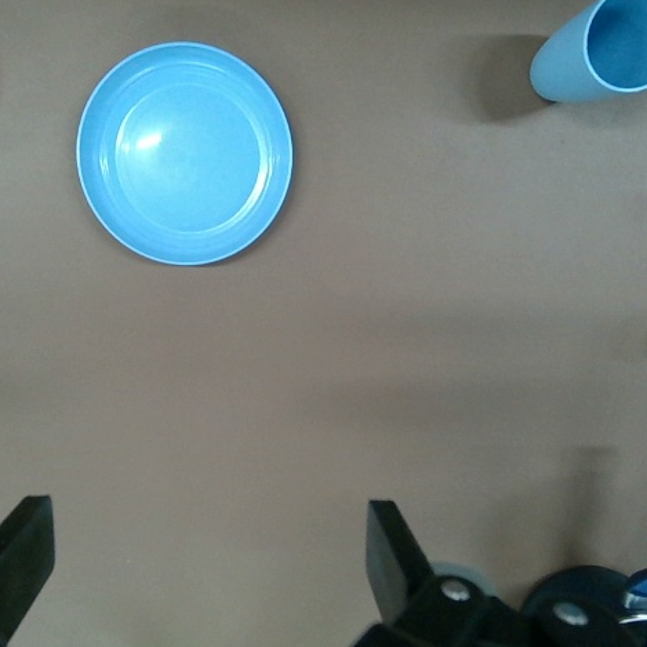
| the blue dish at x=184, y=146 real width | 19.8 cm |
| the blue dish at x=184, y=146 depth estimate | 50.5 cm |
